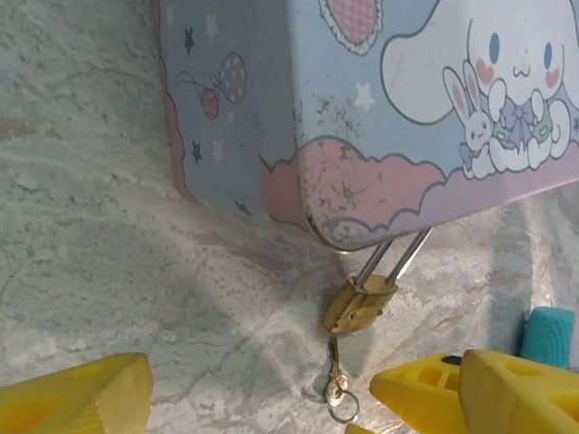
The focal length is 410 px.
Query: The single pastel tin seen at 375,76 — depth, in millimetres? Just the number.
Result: 86
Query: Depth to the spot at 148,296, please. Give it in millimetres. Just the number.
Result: 138
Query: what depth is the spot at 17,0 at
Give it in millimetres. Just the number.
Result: 108
